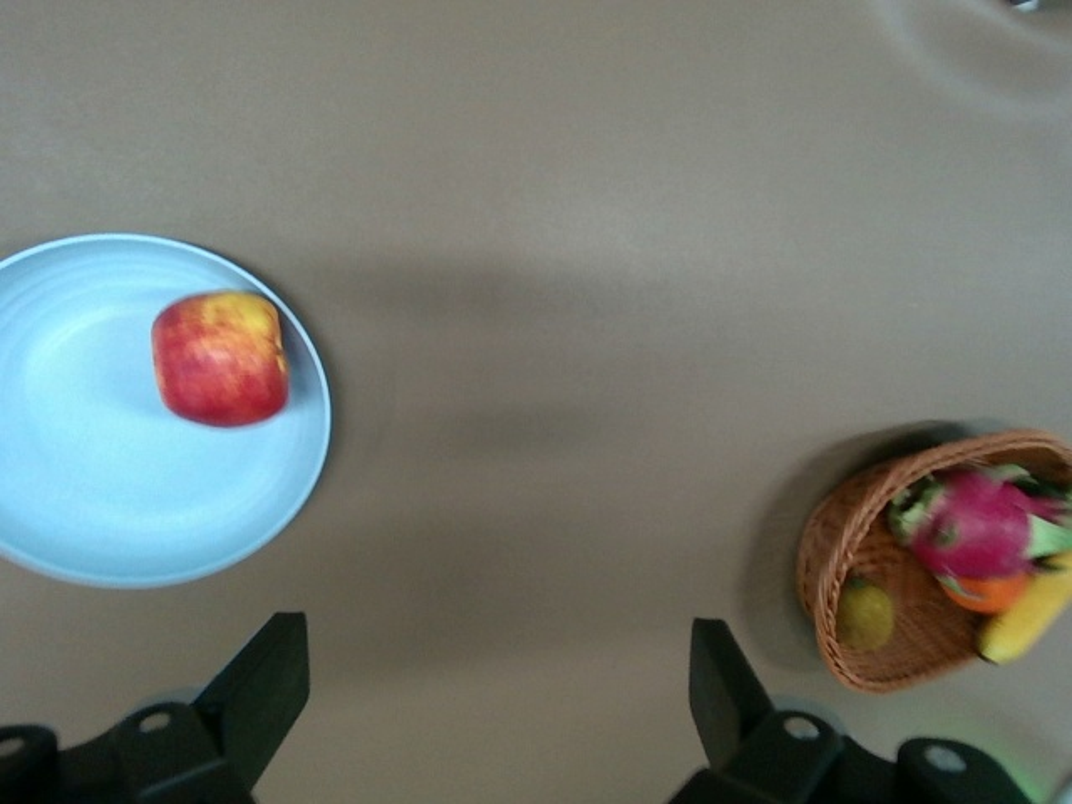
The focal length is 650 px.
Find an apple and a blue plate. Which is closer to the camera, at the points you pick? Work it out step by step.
Apple: pixel (220, 359), depth: about 32.5 cm
Blue plate: pixel (101, 503), depth: about 37.4 cm
Depths: 32.5 < 37.4
Answer: apple
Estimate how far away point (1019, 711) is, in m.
0.82
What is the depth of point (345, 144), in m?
0.39
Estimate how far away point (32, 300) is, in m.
0.34
